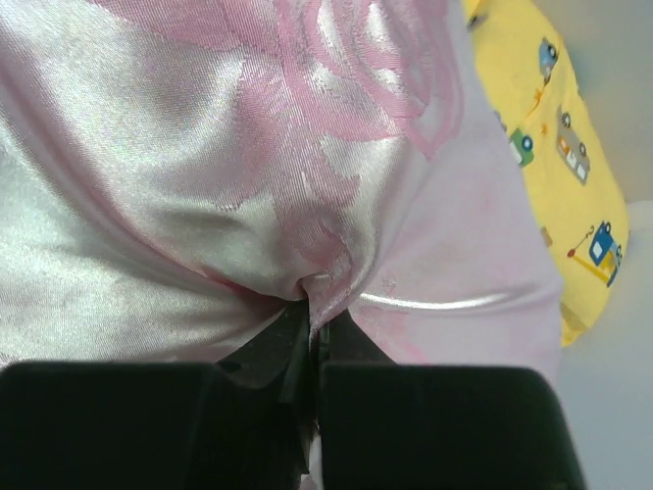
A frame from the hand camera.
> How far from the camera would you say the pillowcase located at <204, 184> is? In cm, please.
Somewhere near 12.2cm.
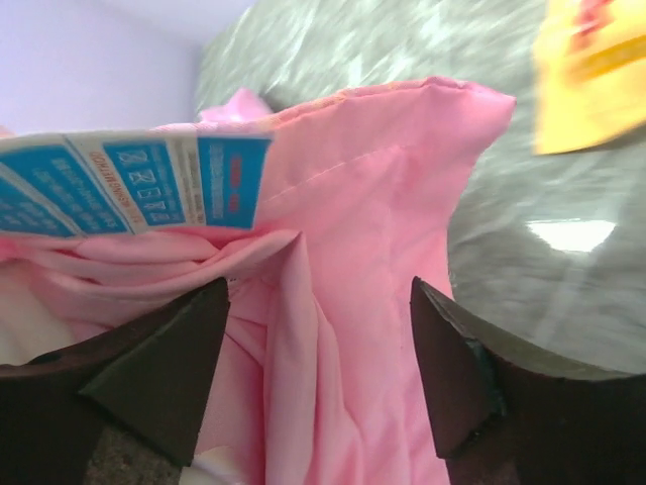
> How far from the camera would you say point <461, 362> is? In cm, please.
Somewhere near 9.2cm.
